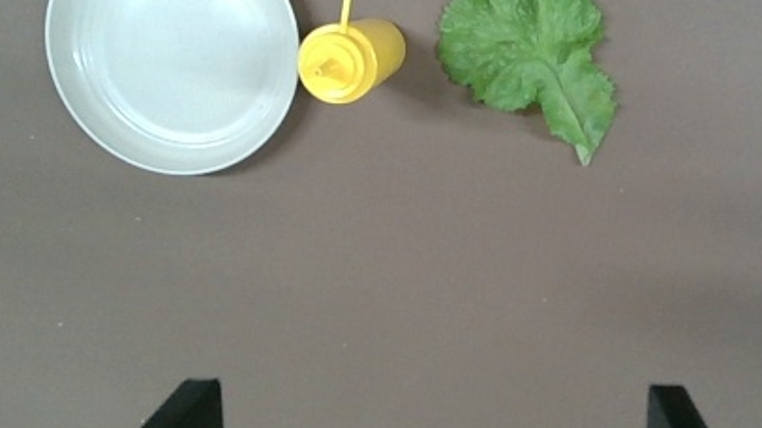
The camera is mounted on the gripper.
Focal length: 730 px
If a tool sweeps the green lettuce leaf rightward in the camera image, does the green lettuce leaf get closer to the yellow squeeze bottle @ (x=348, y=57)?
no
In a mirrored copy of the camera image, which side of the green lettuce leaf would the yellow squeeze bottle @ (x=348, y=57) appear on: right or left?
right
